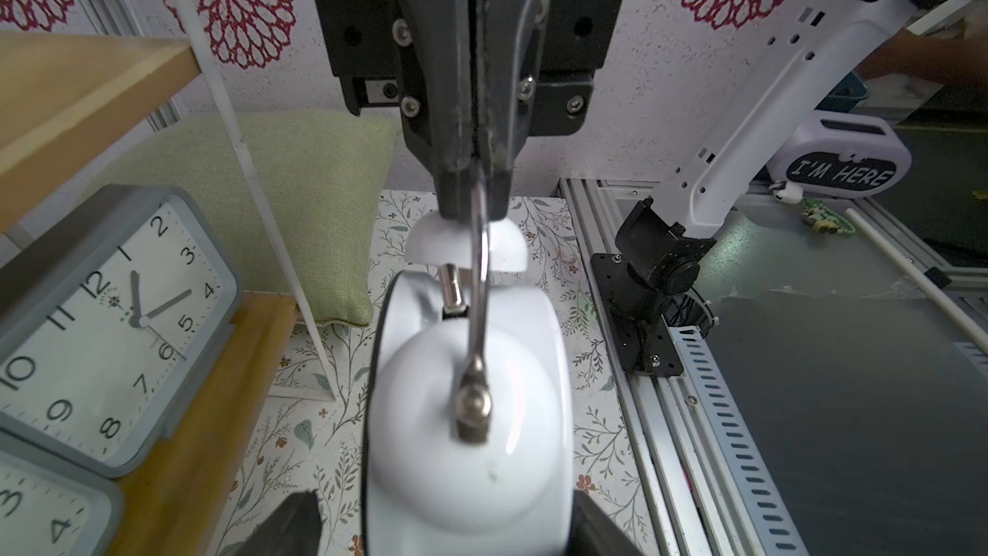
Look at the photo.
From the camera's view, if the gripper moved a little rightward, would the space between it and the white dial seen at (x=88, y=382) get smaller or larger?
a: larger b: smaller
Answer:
a
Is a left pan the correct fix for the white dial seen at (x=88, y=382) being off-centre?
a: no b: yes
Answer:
b
